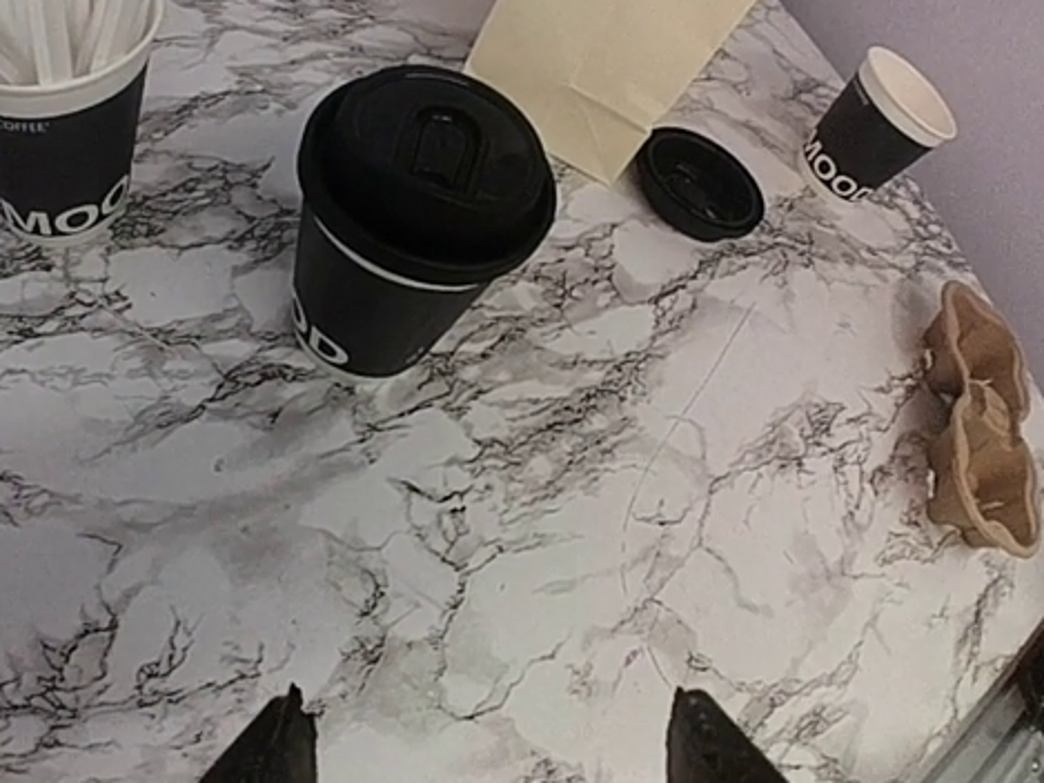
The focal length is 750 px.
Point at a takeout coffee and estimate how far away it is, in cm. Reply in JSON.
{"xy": [421, 216], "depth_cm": 22.1}
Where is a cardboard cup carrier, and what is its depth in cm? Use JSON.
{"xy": [982, 439], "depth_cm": 42.8}
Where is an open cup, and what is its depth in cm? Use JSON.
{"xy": [875, 127], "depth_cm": 46.6}
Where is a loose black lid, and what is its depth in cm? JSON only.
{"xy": [702, 183], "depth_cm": 46.2}
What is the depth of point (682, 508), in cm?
34.9
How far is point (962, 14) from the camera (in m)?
0.613
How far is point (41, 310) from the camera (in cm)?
27.9
